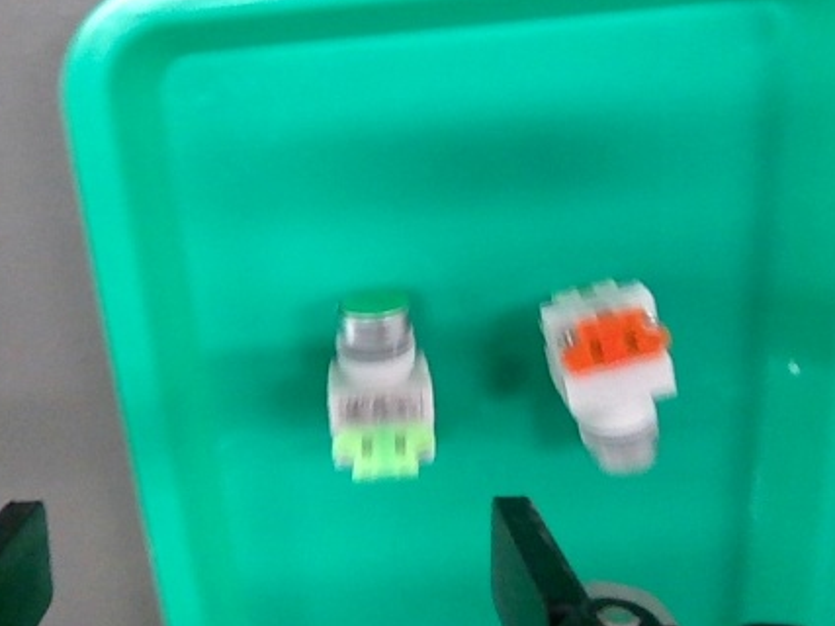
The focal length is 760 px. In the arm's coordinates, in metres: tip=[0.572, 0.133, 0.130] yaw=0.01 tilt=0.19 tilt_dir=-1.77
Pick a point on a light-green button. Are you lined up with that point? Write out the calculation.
Light-green button: at (378, 396)
Spot straight below the gripper: (306, 336)
Gap right in the image ≈ 0.026 m
Gap up in the image ≈ -0.012 m
Image right, in the arm's axes = (cos(yaw), sin(yaw)) = (cos(0.01), sin(0.01)) = (1.000, 0.010)
Image up, in the arm's axes = (-sin(yaw), cos(yaw)) = (-0.010, 1.000)
Move = gap right × image right + gap up × image up = 0.026 × (1.000, 0.010) + (-0.012) × (-0.010, 1.000) = (0.026, -0.012) m
New position = tip + move = (0.572, 0.133) + (0.026, -0.012) = (0.598, 0.121) m
Length of the move = √(0.026² + (-0.012)²) = 0.029 m
Lined up (within 0.02 m)? 0.029 ≥ 0.02, so no
